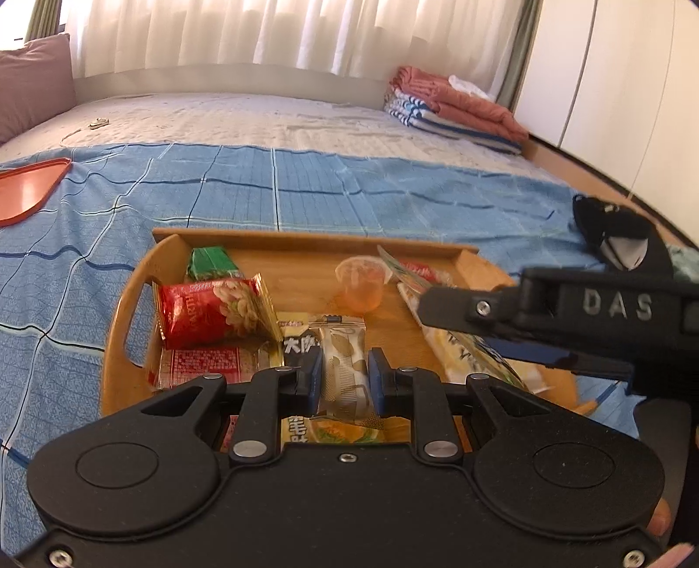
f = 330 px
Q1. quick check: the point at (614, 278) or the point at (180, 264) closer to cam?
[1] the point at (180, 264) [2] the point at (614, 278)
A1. [2] the point at (614, 278)

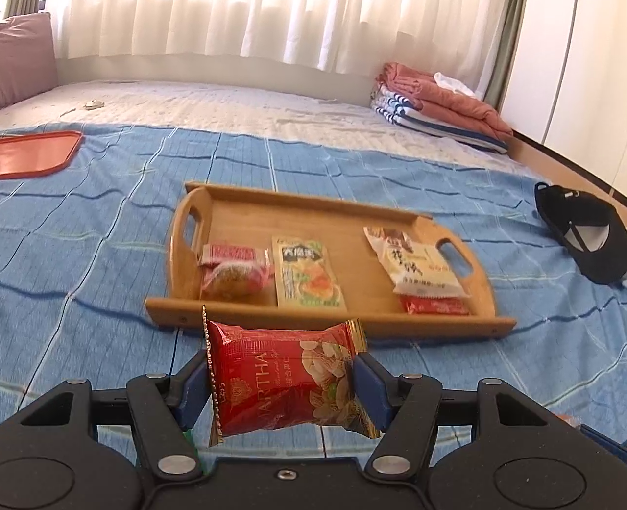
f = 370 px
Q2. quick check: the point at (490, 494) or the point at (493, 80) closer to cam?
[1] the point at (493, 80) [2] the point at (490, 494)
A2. [2] the point at (490, 494)

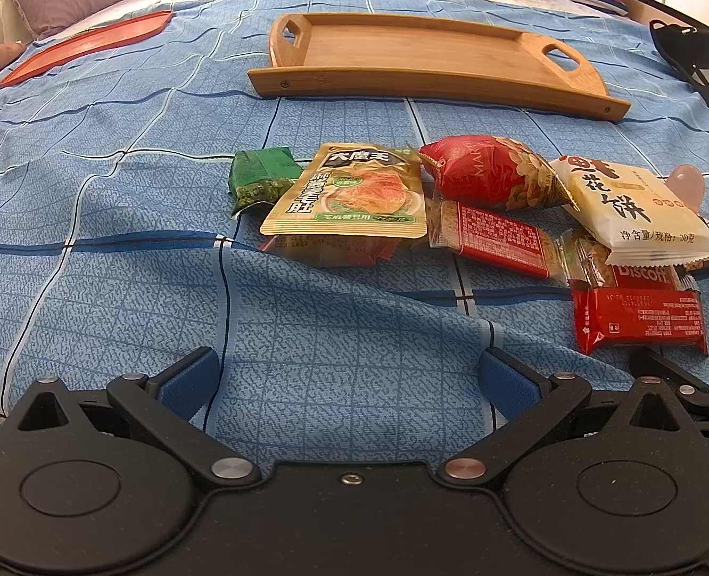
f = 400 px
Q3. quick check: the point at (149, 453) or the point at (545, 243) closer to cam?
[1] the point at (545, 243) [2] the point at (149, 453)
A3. [2] the point at (149, 453)

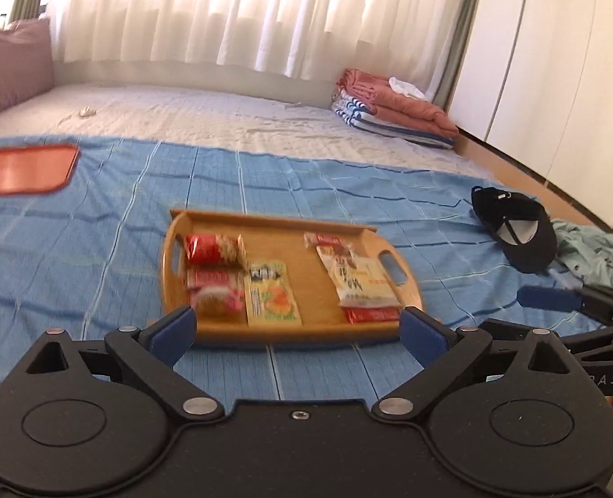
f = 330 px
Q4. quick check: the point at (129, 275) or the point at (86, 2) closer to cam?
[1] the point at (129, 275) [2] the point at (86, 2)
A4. [1] the point at (129, 275)

